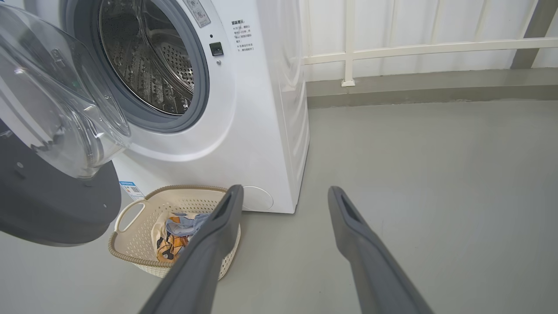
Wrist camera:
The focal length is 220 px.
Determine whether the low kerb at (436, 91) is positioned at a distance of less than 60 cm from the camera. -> no
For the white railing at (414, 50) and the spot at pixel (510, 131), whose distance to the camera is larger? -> the white railing at (414, 50)
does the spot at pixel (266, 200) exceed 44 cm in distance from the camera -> yes
